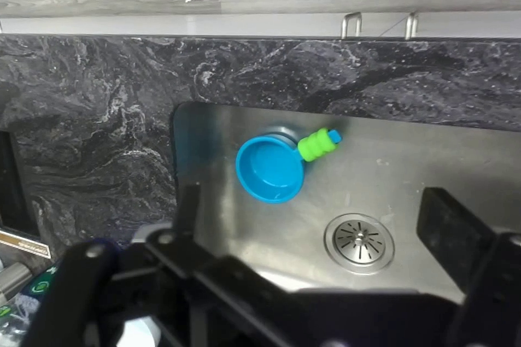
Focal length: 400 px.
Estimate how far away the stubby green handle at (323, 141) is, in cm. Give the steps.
True size ≈ 6.6 cm
Opposite edges: (300, 154), (338, 133)
Size in pixels = √((338 − 300)² + (154 − 133)²) = 43 px
Distance from the camera = focal length × true size ÷ size in pixels = 400 × 6.6 ÷ 43 = 61.4 cm
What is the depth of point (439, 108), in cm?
42.1
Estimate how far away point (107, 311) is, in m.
0.10
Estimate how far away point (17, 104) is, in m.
0.72
